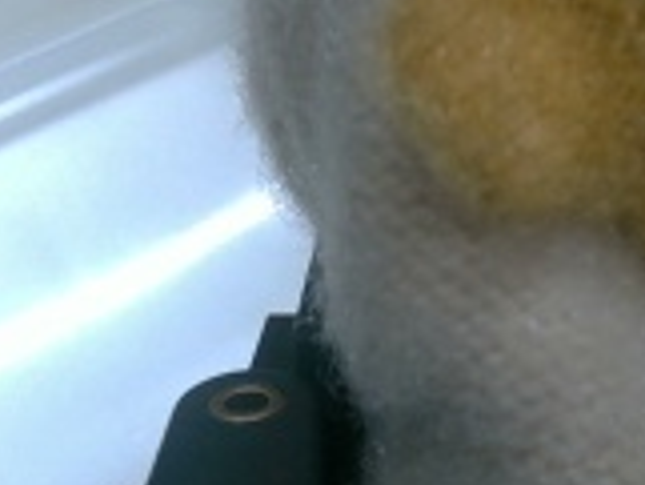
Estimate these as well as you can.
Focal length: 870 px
Camera-wise, the glove at pixel x=546, y=406 or pixel x=194, y=106, which is closer?
Options: pixel x=194, y=106 | the glove at pixel x=546, y=406
Answer:
the glove at pixel x=546, y=406
Is the gap between the camera and pixel x=70, y=202 smaller than 60 centimeters?
Options: No | Yes
Answer:
Yes
What is the Euclidean distance between pixel x=626, y=414 and the glove at pixel x=546, y=406?
Answer:
0.6 centimeters
I want the depth gap: how far behind pixel x=378, y=6 is pixel x=50, y=178?
Options: 210.2 centimeters | 46.2 centimeters | 98.6 centimeters | 21.7 centimeters
Answer:
21.7 centimeters
What distance separates pixel x=402, y=30 from the camera?
Options: 0.6 centimeters | 2.8 centimeters | 1.3 centimeters | 6.1 centimeters
Answer:
6.1 centimeters
How much distance lies between pixel x=50, y=178 and pixel x=194, y=106, point to point?
Options: 9.6 centimeters | 4.9 centimeters
Answer:
4.9 centimeters
